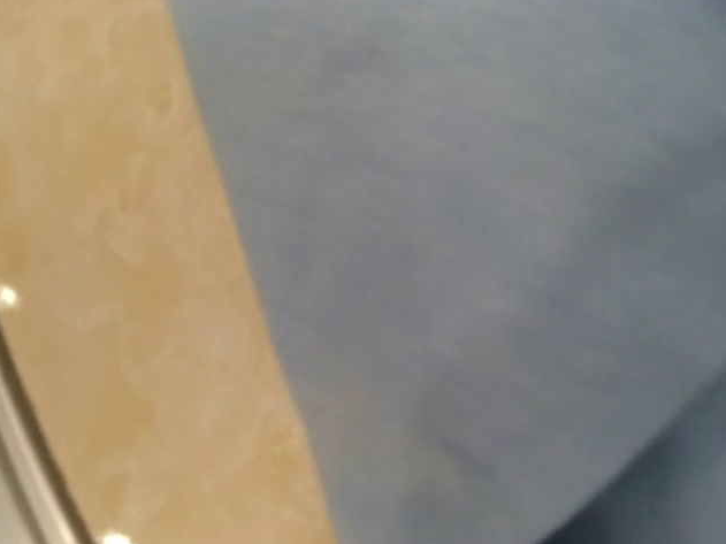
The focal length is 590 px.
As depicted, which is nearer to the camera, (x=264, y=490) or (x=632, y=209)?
(x=632, y=209)

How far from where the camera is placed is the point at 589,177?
92mm

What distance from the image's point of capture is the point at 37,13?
15.3cm

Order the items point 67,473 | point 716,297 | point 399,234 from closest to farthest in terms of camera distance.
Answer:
point 716,297, point 399,234, point 67,473

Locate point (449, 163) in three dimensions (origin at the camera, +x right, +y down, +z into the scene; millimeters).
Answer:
(15, -19, 102)

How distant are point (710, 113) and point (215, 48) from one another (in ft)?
0.33

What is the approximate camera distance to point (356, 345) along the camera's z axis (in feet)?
0.35

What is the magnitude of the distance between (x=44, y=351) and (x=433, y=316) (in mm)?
103

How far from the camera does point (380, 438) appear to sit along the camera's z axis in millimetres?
103

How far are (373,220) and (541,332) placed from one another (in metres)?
0.04

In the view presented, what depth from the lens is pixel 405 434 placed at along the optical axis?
0.10 meters

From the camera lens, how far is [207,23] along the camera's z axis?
126 millimetres

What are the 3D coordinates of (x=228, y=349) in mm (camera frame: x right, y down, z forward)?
(-28, 16, 118)

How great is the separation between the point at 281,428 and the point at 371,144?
2.25 inches

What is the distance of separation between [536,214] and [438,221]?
17 millimetres

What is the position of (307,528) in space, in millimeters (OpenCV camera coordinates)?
(-11, 50, 108)

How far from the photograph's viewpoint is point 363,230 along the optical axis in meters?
0.11

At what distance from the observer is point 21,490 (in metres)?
0.14

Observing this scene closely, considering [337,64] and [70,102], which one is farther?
[70,102]

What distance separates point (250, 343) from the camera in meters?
0.12

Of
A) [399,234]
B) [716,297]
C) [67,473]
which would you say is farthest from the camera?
[67,473]

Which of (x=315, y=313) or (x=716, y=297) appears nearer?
(x=716, y=297)

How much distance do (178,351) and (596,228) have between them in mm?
87
